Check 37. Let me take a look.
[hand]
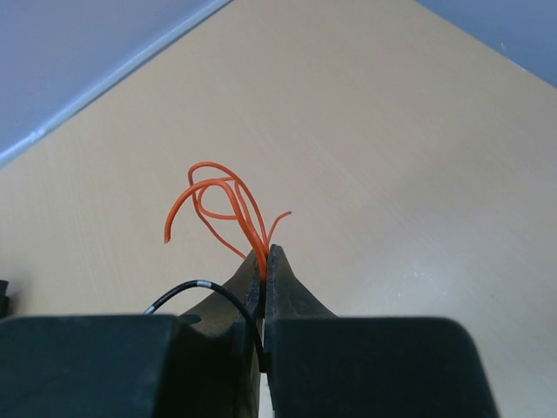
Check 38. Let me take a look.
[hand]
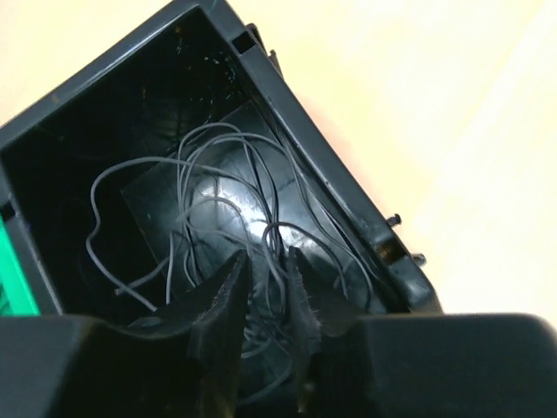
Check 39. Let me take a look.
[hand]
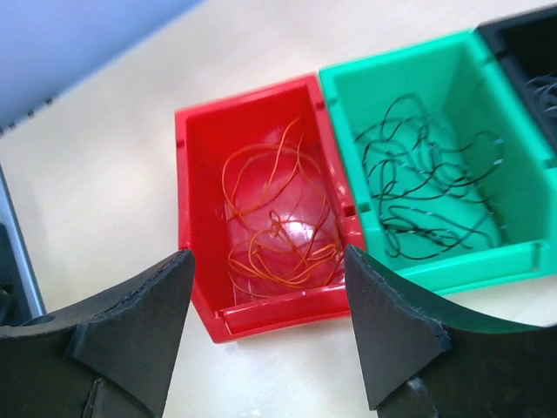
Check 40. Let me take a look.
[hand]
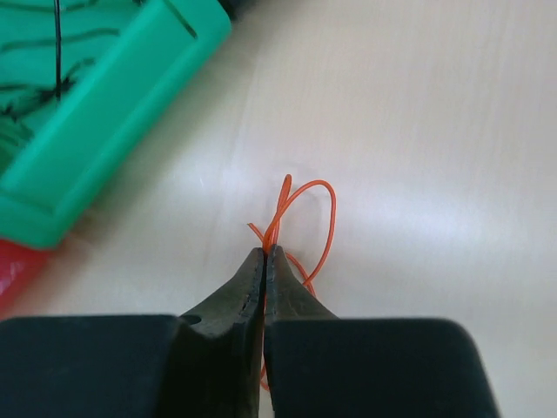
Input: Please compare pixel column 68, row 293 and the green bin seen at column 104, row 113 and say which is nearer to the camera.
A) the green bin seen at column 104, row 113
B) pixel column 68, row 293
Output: A) the green bin seen at column 104, row 113
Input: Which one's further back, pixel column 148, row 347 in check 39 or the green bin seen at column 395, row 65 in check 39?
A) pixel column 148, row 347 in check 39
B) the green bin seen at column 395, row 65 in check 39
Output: B) the green bin seen at column 395, row 65 in check 39
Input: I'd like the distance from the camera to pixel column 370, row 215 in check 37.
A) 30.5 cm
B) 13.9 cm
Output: A) 30.5 cm
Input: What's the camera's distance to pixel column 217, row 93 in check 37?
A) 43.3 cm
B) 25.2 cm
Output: A) 43.3 cm
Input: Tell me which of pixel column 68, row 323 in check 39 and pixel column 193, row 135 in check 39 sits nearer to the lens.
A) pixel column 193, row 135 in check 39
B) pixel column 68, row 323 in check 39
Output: B) pixel column 68, row 323 in check 39
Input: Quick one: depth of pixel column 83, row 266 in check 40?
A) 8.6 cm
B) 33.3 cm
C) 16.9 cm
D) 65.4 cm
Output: C) 16.9 cm
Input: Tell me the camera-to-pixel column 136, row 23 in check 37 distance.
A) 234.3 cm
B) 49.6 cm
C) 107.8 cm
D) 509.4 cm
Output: B) 49.6 cm
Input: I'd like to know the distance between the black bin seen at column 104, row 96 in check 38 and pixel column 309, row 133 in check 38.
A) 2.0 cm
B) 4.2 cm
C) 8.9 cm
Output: C) 8.9 cm
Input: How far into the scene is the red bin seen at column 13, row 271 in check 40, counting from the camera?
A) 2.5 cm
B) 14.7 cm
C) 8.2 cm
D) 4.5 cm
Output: B) 14.7 cm
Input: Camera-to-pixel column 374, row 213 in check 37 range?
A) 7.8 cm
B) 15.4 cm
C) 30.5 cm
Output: C) 30.5 cm
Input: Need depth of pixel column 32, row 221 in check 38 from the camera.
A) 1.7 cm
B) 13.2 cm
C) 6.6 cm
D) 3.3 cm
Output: B) 13.2 cm
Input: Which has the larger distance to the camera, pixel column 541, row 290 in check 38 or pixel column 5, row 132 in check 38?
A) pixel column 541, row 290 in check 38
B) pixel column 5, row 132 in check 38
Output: A) pixel column 541, row 290 in check 38
